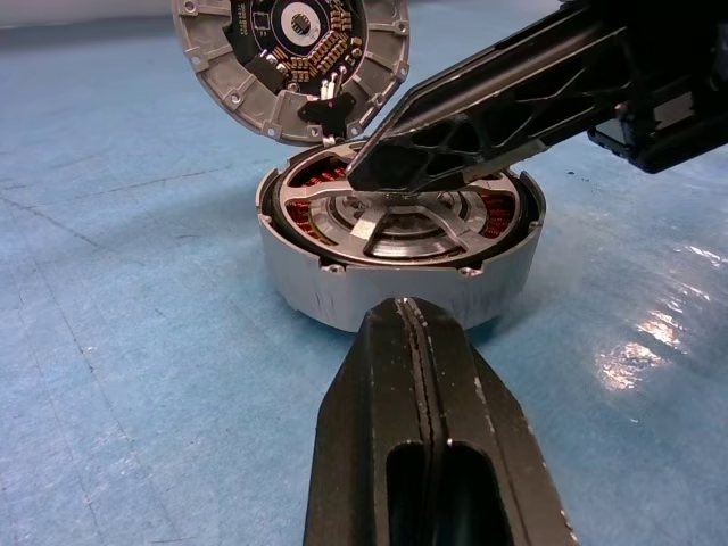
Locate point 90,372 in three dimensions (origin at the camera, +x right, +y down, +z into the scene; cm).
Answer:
(-8.0, 2.9, 12.9)

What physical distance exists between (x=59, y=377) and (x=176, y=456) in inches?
1.88

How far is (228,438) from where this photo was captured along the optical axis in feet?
0.38

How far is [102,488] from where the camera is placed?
0.339 ft

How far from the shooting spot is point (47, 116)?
0.28 meters

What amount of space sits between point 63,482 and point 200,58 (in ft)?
0.45

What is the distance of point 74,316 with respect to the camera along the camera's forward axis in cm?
14.7

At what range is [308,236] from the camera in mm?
131

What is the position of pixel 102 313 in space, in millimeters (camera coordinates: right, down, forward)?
(-87, 13, 148)

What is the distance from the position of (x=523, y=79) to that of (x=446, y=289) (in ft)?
0.17

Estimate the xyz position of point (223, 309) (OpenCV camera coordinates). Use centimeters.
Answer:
(-4.7, 1.2, 15.1)

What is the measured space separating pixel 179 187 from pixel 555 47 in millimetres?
175

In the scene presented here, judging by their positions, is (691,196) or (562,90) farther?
(691,196)

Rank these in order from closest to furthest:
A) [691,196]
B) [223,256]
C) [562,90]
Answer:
[562,90]
[223,256]
[691,196]

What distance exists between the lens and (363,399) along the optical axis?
0.227 feet

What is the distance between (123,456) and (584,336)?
138mm

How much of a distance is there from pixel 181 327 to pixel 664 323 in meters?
0.16

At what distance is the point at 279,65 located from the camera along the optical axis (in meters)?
0.17

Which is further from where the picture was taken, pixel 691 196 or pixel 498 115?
pixel 691 196

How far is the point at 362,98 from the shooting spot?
0.18 meters

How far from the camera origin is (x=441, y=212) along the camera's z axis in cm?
13.8

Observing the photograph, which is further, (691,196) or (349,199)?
(691,196)

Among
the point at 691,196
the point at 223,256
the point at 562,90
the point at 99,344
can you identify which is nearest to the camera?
the point at 562,90
